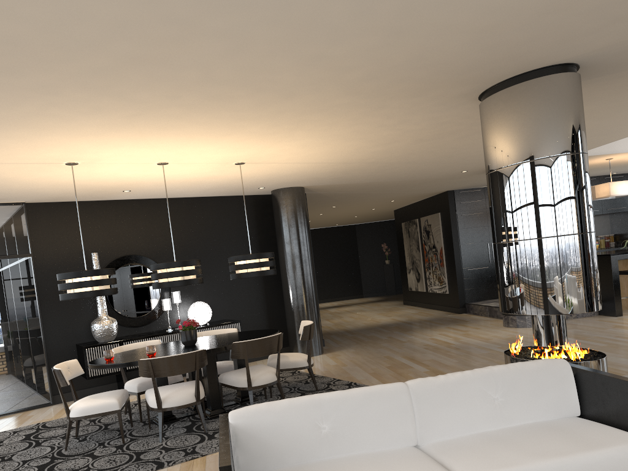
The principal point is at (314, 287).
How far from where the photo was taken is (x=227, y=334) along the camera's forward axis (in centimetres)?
646

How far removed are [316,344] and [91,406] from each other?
427 centimetres

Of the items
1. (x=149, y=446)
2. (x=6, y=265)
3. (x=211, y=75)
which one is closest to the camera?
(x=211, y=75)

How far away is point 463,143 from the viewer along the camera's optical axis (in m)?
6.60

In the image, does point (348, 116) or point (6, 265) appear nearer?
point (348, 116)

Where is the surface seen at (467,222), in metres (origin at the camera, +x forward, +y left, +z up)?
(11.95, -3.38, 1.44)

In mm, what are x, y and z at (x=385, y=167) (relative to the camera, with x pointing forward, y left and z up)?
(7770, -1025, 1717)

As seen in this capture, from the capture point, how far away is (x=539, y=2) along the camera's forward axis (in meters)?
2.88

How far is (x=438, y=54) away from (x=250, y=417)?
8.33 feet

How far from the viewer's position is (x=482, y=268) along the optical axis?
12.0 metres

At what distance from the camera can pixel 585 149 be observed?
4.04 meters

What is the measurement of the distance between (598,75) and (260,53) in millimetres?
2914

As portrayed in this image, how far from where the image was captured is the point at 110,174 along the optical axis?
602 cm

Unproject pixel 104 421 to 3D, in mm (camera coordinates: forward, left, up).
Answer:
(6009, 2325, -1490)

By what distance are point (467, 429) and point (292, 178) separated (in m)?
5.48

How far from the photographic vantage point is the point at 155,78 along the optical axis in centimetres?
332

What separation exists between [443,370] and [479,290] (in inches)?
231

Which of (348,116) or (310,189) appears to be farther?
(310,189)

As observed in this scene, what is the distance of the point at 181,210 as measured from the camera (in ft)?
27.3

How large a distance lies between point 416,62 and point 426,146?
301cm

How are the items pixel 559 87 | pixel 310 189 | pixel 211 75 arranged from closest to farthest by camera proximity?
1. pixel 211 75
2. pixel 559 87
3. pixel 310 189

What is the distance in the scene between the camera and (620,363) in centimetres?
598

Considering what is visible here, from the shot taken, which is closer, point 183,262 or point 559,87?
point 559,87
